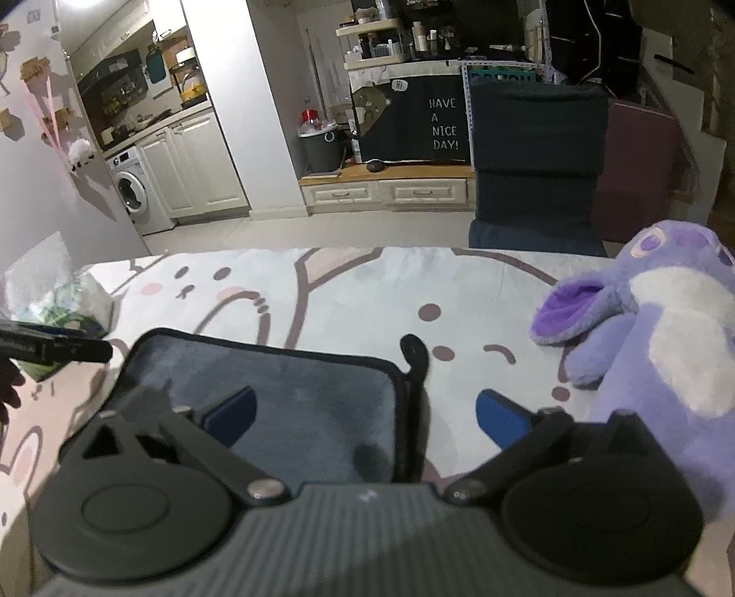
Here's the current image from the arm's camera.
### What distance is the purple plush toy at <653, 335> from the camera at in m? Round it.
About 0.15 m.

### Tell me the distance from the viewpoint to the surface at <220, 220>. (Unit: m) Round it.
About 2.37 m.

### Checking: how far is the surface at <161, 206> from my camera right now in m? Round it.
About 2.32 m.

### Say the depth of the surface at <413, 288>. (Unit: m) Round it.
About 0.31 m.

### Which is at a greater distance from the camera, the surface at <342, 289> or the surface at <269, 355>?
The surface at <342, 289>.

